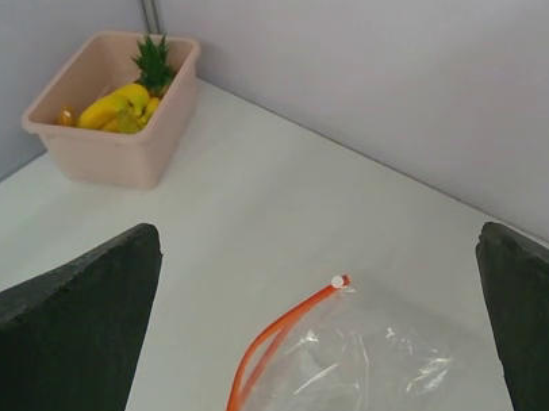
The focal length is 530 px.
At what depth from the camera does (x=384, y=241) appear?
0.845 meters

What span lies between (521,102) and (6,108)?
0.876 meters

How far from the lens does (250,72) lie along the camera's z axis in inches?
41.45

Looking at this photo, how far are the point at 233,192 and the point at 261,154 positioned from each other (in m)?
0.104

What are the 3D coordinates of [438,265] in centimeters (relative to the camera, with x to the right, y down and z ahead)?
(25.6, 9.4, 81.0)

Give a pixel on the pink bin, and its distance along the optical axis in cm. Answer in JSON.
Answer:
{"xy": [118, 158], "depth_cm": 87.2}

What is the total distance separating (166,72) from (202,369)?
21.07 inches

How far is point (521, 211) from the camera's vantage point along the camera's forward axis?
2.770ft

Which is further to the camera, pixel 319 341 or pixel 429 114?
pixel 429 114

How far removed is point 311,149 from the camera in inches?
39.05

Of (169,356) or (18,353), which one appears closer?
(18,353)

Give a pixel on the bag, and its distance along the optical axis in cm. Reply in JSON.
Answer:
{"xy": [361, 381], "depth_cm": 70.1}

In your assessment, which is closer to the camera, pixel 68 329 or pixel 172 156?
pixel 68 329

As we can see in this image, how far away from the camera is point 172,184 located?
0.949 meters

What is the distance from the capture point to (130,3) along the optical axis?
3.565ft

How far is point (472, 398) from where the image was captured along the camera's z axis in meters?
0.677

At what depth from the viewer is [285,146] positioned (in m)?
0.998

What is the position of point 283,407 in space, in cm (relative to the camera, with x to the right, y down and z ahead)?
(1.3, 25.5, 68.7)

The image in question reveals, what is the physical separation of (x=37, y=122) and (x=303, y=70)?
456mm
